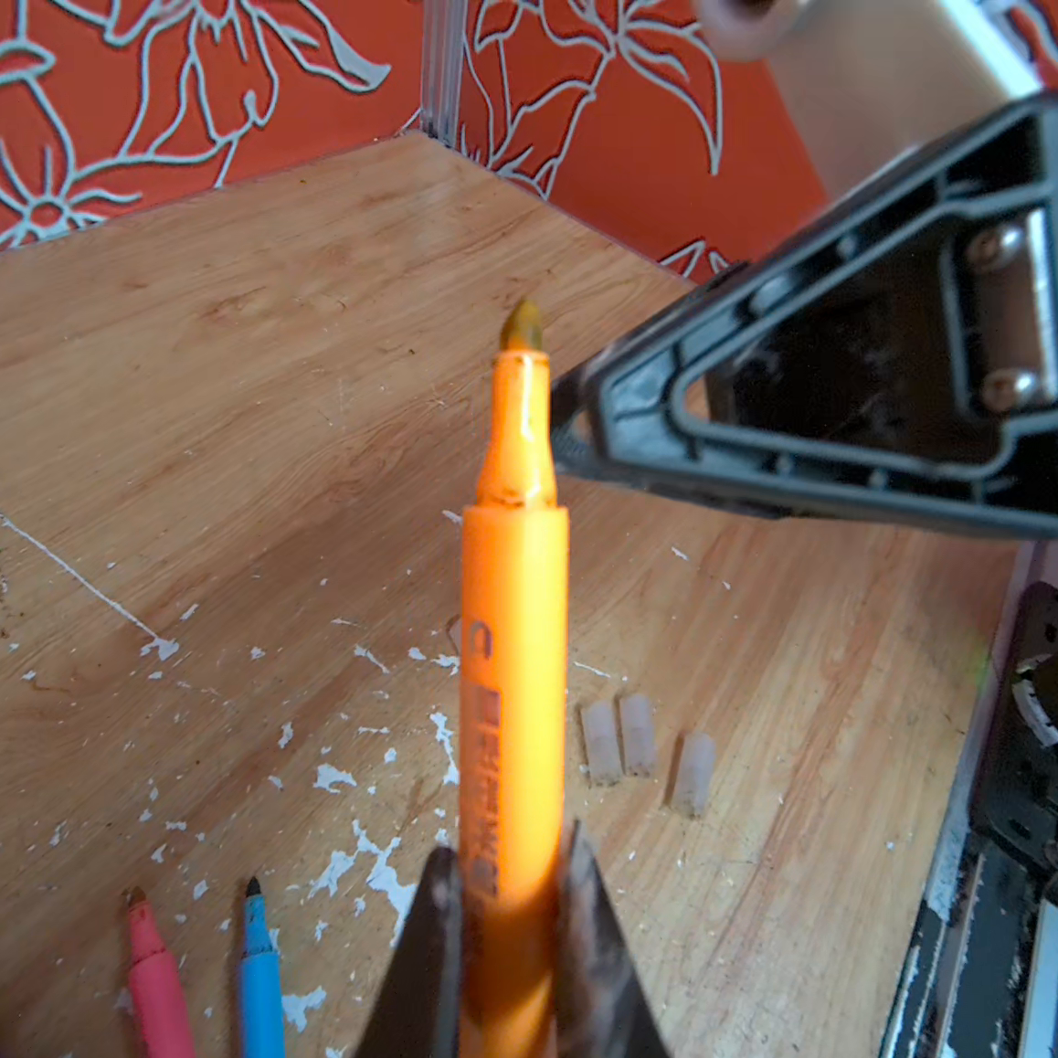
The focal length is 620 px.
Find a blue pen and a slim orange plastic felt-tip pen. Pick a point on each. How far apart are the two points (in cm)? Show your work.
Blue pen: pixel (261, 979), depth ~ 22.6 cm
Slim orange plastic felt-tip pen: pixel (517, 523), depth ~ 7.5 cm
Offset across the image ~ 18.0 cm
Depth offset = 22.6 - 7.5 = 15.1 cm
Total distance = sqrt(offset across the image**2 + depth offset**2) = sqrt(18.0**2 + 15.1**2) = 23.5 cm
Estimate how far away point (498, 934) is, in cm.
7.6
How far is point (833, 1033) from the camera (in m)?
0.252
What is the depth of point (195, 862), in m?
0.255
